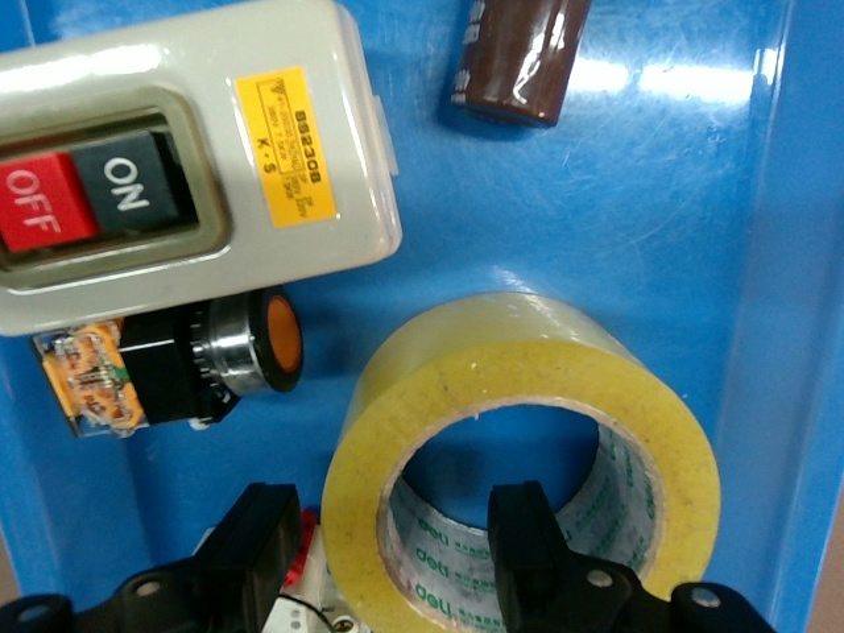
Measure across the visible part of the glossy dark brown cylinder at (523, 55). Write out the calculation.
Real size ≈ 2.8 cm
Edge pixels: (463, 42), (572, 67)
Apparent size = √((572 - 463)² + (67 - 42)²) = 112 px
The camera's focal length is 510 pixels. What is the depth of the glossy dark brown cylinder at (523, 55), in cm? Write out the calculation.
Distance = focal length × real size / apparent size = 510 × 2.8 / 112 = 12.8 cm
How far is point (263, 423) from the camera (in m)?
0.181
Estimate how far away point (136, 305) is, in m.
0.116
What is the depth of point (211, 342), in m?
0.138
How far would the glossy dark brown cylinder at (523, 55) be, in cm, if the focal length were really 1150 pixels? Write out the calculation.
Distance = focal length × real size / apparent size = 1150 × 2.8 / 112 = 28.8 cm
